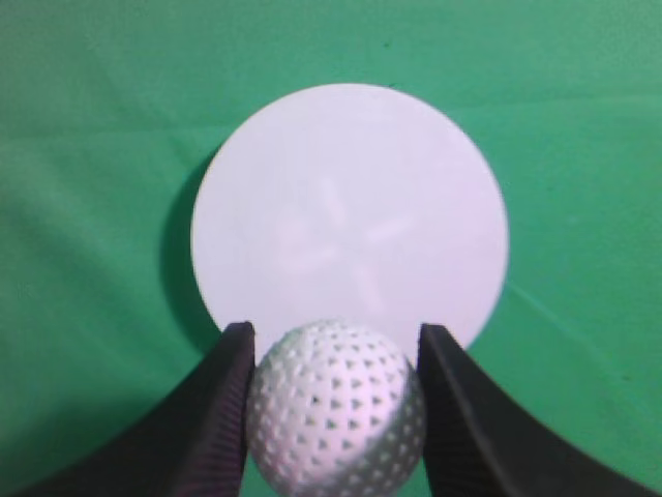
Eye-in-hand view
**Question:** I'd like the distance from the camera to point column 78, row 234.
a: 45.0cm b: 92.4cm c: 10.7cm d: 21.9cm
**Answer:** d

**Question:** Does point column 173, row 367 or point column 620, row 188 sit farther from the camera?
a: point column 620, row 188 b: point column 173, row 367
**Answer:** b

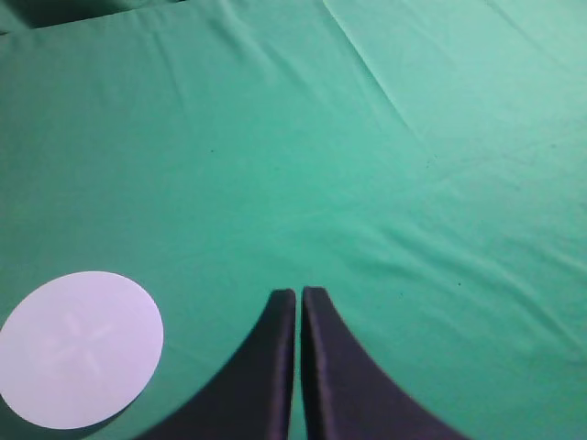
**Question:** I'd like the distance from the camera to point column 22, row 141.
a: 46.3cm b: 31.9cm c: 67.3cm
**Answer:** a

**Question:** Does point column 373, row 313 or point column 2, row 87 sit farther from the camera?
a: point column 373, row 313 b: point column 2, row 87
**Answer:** b

